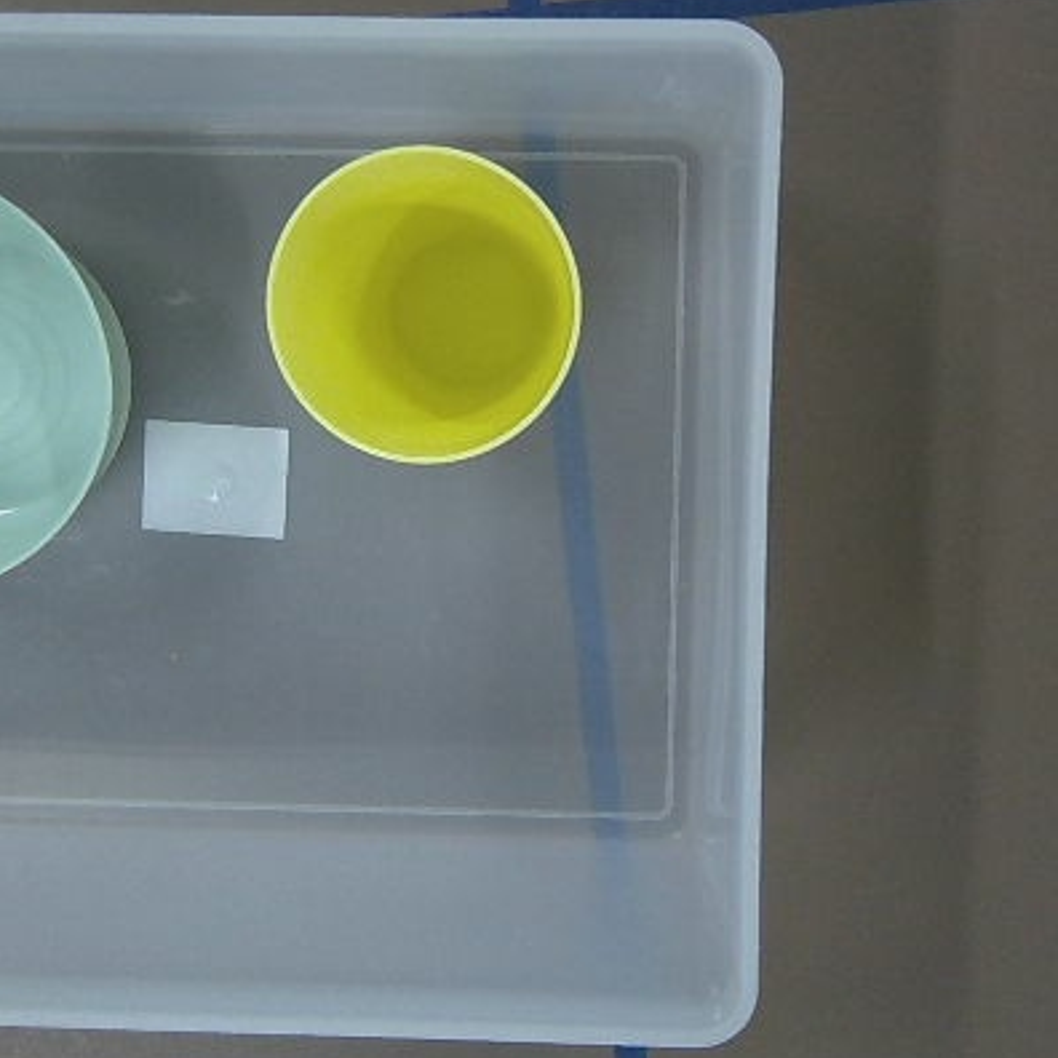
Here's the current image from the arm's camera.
Question: width of the white label?
(a) 0.9 in
(b) 1.8 in
Answer: (b)

Question: Depth to the white label, please.
(a) 24.4 in
(b) 15.4 in
Answer: (b)

